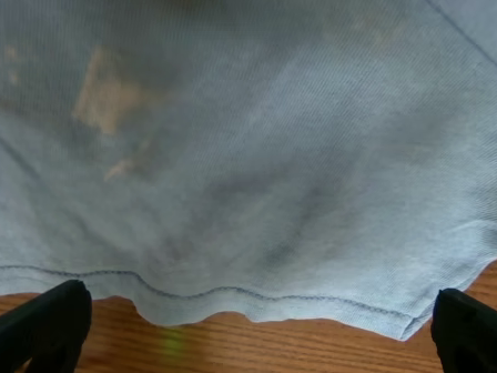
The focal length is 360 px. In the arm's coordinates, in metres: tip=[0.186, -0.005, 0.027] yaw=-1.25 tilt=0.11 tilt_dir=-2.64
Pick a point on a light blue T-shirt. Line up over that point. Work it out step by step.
Light blue T-shirt: at (271, 147)
Spot straight below the gripper: (258, 205)
Offset right in the image ≈ 0.005 m
Offset up in the image ≈ 0.024 m
Image right, in the arm's axes = (cos(yaw), sin(yaw)) = (cos(-1.25), sin(-1.25)) = (0.315, -0.949)
Image up, in the arm's axes = (-sin(yaw), cos(yaw)) = (0.949, 0.315)
Move = offset right · image right + offset up · image up = 0.005 · (0.315, -0.949) + 0.024 · (0.949, 0.315) = (0.024, 0.003) m
Goal = tip + move = (0.186, -0.005) + (0.024, 0.003) = (0.210, -0.002) m
Length of the move = √(0.024² + 0.003²) = 0.024 m
Lined up already (within 0.02 m)? 0.024 ≥ 0.02, so no
